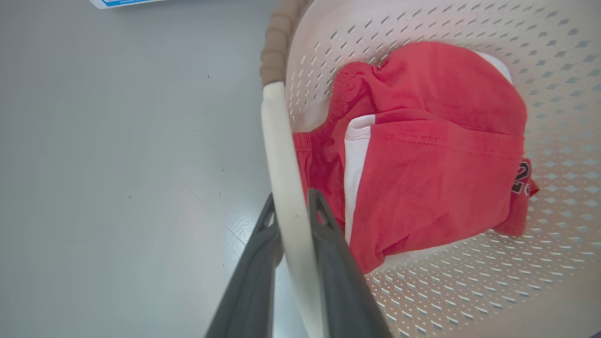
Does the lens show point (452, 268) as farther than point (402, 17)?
Yes

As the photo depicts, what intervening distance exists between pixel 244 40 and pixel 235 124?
3.39 inches

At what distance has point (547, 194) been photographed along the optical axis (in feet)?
0.706

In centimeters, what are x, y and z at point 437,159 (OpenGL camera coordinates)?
(9.8, 0.2, -16.2)

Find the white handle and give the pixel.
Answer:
(282,141)

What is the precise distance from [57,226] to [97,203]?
0.045 m

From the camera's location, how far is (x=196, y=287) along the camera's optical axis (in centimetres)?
21.3

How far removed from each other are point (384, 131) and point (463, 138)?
56 mm

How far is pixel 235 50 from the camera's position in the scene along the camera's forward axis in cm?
22.7

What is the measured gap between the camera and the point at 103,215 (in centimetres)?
21.3

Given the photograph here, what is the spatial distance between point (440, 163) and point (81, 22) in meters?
0.342

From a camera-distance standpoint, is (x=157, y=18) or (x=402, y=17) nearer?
(x=402, y=17)

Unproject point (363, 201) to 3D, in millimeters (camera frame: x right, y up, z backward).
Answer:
(49, -30, -180)

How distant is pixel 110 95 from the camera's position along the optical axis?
21.5cm

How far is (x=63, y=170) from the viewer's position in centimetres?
21.0

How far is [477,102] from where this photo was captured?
17.9cm

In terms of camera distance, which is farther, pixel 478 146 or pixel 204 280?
pixel 204 280

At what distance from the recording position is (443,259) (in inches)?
8.43
